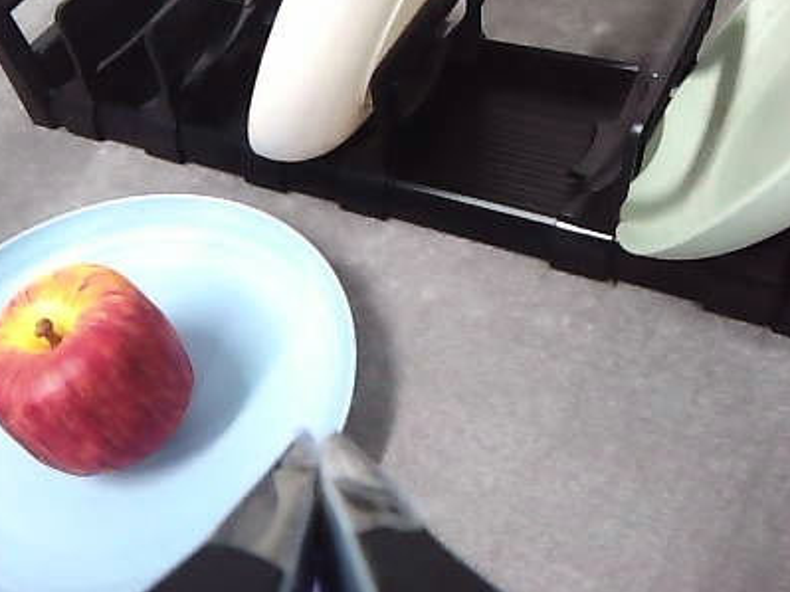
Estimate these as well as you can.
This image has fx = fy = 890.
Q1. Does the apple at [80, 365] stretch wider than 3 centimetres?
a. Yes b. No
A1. a

